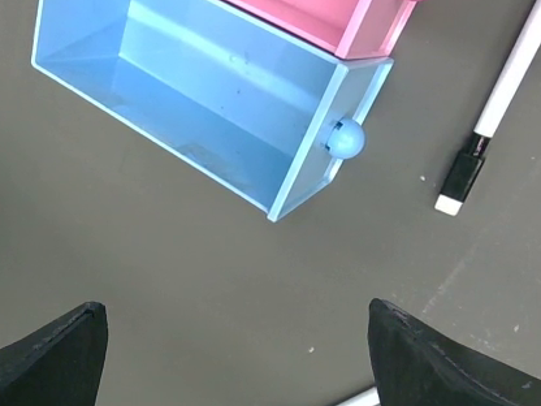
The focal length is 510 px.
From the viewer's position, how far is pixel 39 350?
0.324 feet

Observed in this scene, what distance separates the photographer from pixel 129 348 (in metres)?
0.397

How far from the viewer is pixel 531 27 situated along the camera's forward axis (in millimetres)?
237

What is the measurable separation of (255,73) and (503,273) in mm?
173

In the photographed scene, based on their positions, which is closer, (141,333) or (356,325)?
(356,325)

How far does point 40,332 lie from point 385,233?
21.4 centimetres

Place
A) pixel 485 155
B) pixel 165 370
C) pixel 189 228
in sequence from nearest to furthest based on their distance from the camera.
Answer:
pixel 485 155, pixel 189 228, pixel 165 370

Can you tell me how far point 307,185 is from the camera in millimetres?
254

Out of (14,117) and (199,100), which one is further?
(14,117)

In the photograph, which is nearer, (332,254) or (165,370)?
(332,254)

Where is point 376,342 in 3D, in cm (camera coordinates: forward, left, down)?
(13.7, -2.9, 3.8)

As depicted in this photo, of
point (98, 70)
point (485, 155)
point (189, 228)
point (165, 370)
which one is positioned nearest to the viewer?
point (485, 155)

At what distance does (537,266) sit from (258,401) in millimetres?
202

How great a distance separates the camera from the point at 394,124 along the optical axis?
276mm

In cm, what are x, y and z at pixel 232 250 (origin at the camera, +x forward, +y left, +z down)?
(33.5, 2.6, 3.2)

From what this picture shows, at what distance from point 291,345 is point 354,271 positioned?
0.231ft

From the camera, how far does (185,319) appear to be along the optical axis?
365 mm

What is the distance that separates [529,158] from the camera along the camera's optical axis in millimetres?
254

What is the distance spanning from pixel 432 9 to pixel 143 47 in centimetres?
17.2

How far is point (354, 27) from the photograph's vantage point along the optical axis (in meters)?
0.201

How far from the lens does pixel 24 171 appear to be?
1.319ft

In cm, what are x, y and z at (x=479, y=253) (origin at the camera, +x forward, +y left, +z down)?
(27.2, -10.9, 2.7)

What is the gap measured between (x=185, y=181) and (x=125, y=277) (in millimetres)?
99
